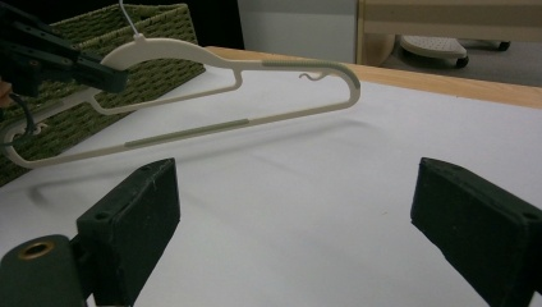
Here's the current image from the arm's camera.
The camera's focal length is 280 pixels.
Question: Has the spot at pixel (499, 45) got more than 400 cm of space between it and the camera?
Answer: nope

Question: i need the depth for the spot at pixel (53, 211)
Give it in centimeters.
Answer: Approximately 30.4 cm.

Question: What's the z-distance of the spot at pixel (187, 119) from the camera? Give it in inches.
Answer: I'd say 16.3 in.

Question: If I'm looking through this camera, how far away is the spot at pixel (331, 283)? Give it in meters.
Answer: Somewhere near 0.200 m.

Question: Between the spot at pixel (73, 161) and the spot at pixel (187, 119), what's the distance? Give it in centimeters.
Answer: Roughly 16.1 cm.

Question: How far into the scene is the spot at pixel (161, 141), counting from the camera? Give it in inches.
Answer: Close to 13.7 in.

